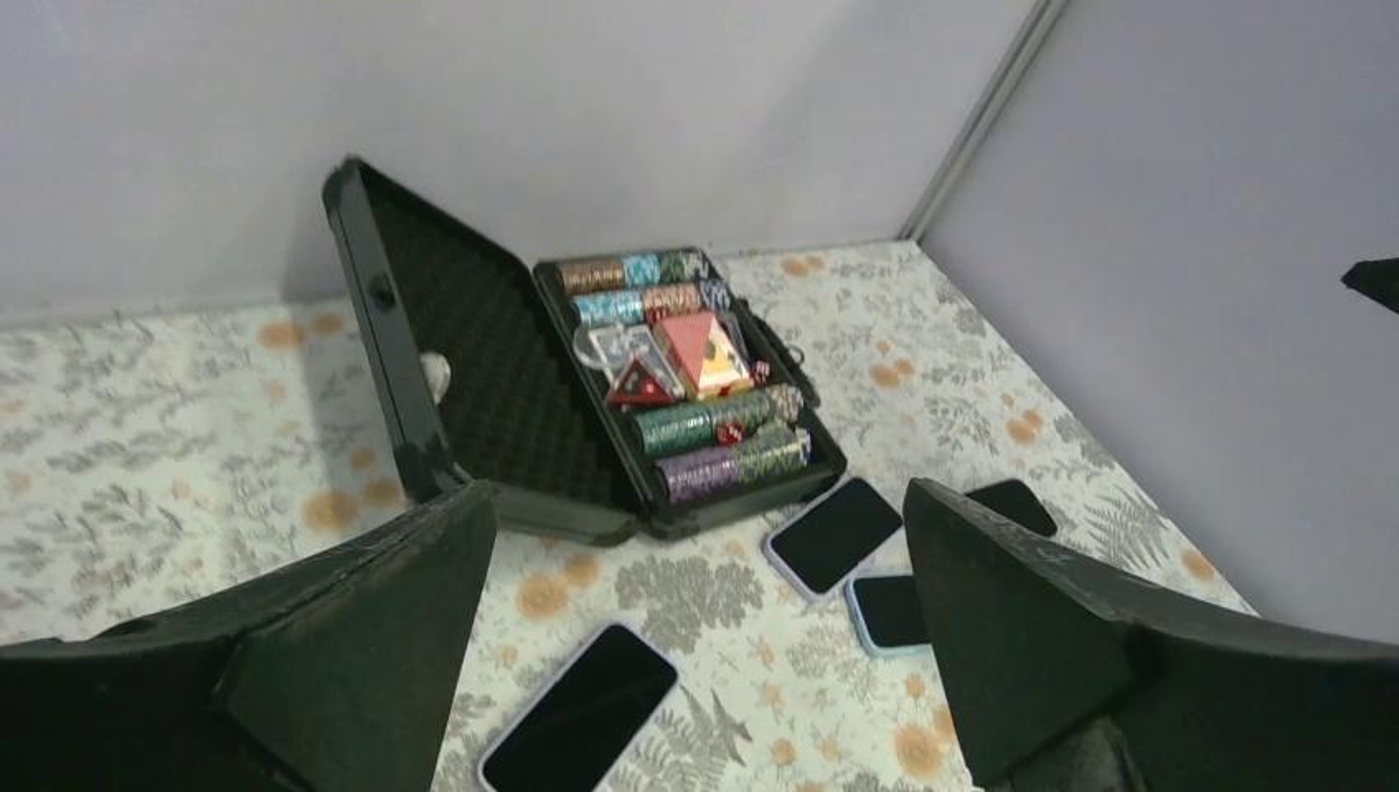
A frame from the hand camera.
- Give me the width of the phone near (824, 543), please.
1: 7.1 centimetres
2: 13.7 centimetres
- 1
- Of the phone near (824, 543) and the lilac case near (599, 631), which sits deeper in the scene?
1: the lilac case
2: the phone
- 2
